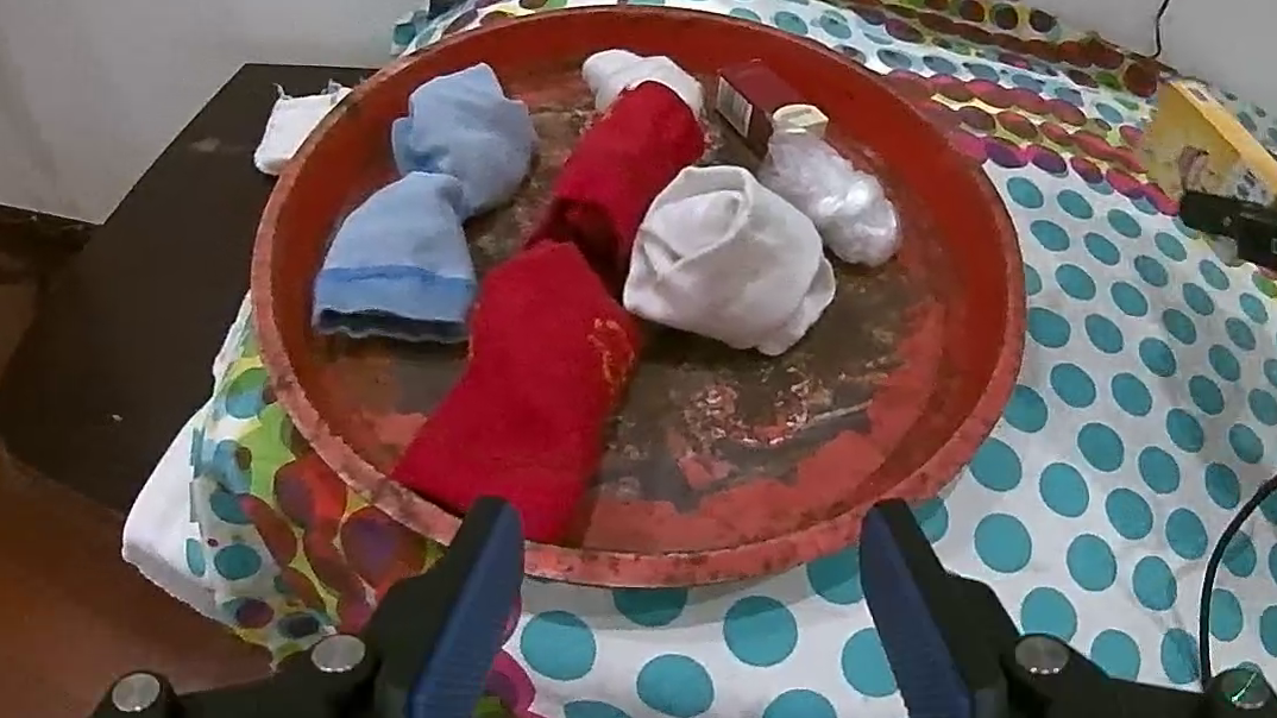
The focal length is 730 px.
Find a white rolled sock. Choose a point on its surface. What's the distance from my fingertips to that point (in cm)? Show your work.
Where the fingertips would meet: at (687, 502), depth ~ 13.1 cm
White rolled sock: at (733, 262), depth ~ 25.0 cm
Ahead = object depth - fingertip depth = 25.0 - 13.1 = 11.9 cm
Right of the fingertips ~ 1.5 cm
Down from the fingertips ~ -5.2 cm
Total distance = sqrt(ahead**2 + right**2 + down**2) = sqrt(11.9**2 + 1.5**2 + (-5.2)**2) = 13.1 cm
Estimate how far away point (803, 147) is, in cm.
31.2
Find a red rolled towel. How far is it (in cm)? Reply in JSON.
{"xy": [548, 363], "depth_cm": 22.2}
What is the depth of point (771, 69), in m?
0.398
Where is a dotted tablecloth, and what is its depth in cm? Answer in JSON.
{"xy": [1119, 422], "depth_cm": 28.3}
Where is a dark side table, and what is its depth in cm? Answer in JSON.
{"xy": [143, 256], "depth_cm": 48.1}
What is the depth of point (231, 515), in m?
0.265
